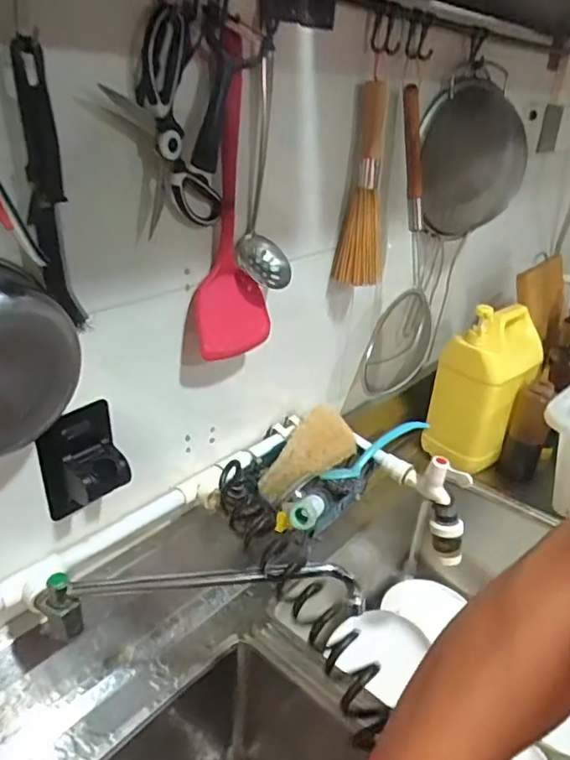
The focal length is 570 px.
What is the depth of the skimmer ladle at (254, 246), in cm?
62.5
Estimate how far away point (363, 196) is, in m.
0.761
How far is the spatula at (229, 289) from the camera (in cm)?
59.6
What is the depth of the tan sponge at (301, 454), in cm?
78.6
